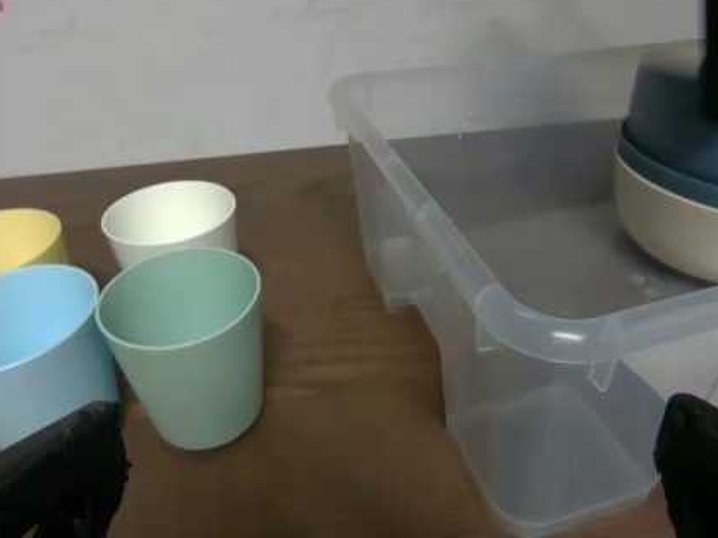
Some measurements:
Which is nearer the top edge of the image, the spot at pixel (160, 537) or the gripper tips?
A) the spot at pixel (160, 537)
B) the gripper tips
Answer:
B
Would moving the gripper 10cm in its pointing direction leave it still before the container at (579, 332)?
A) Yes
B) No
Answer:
B
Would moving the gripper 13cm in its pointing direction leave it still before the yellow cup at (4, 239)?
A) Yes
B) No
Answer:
A
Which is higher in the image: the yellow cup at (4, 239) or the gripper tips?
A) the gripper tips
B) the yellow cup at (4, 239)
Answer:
B
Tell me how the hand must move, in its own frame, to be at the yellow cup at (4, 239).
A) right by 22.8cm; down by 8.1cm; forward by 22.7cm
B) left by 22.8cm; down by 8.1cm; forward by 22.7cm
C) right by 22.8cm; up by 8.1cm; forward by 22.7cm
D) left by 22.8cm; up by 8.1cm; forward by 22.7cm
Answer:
B
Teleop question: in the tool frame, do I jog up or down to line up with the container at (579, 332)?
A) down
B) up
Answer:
A
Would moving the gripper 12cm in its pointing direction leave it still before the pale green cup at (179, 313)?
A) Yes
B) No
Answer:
A
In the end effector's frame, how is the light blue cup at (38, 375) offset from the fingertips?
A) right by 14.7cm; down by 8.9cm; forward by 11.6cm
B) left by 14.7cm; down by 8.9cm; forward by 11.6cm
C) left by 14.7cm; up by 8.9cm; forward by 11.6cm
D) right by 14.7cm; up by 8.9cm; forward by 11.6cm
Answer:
B
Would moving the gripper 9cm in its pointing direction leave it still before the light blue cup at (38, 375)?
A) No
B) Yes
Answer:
B
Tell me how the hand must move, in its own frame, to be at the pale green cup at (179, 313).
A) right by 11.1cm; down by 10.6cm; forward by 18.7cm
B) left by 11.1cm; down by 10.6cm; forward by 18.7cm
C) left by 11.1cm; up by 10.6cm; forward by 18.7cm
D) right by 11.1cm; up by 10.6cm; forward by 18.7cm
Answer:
B
